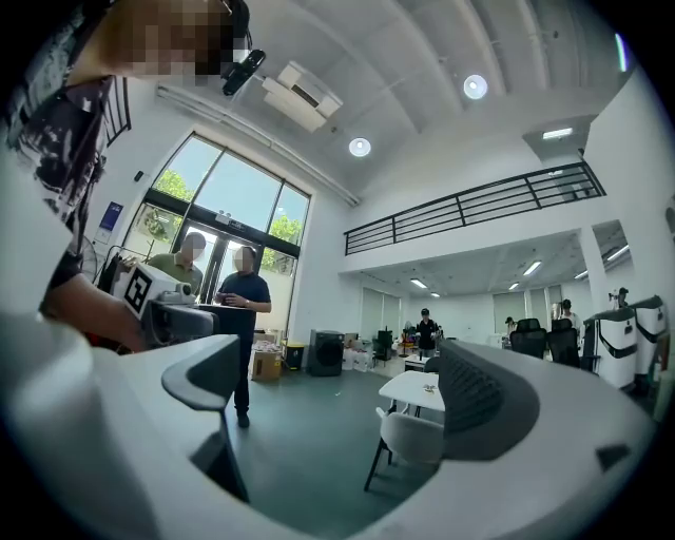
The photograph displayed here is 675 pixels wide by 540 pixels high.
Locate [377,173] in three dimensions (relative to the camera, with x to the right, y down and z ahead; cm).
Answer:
(136.3, -300.3, 470.4)

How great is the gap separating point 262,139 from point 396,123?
140.96 inches

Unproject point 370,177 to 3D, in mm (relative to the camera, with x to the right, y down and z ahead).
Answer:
(1188, -2945, 4899)

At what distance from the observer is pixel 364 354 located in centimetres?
347.9

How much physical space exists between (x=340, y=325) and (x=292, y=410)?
3.03 metres

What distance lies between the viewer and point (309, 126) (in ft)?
10.62

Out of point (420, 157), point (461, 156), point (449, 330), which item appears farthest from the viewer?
point (449, 330)

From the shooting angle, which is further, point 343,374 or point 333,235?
point 333,235

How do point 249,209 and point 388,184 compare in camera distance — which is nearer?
point 249,209

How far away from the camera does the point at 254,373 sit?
2113mm

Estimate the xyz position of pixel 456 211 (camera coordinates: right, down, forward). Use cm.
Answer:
(249.8, -110.8, 273.5)

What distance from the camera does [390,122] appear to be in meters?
3.35

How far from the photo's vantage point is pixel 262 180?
367.8 centimetres

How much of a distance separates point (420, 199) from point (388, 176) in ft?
4.91

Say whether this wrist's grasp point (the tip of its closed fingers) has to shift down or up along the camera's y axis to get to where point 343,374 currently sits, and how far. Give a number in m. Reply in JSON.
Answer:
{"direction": "down", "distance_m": 2.321}

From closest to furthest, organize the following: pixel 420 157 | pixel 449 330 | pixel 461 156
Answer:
pixel 461 156 → pixel 420 157 → pixel 449 330

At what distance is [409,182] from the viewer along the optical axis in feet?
12.47

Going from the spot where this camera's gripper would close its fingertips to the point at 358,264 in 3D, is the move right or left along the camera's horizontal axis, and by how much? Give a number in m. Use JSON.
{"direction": "right", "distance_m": 0.615}

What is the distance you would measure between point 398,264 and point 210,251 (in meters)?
3.97

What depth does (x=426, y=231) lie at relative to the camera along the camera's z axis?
3172mm

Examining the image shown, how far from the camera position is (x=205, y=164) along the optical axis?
8.708 feet

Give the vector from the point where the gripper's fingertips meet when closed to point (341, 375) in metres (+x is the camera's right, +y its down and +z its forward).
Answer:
(0.127, 2.292, 2.841)

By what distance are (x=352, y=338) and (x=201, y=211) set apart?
5145 millimetres

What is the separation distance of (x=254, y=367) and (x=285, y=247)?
8.836 feet

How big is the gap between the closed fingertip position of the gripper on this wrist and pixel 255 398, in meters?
2.47

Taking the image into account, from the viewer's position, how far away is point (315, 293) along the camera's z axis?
158.19 inches

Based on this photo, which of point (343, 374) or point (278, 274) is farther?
point (278, 274)
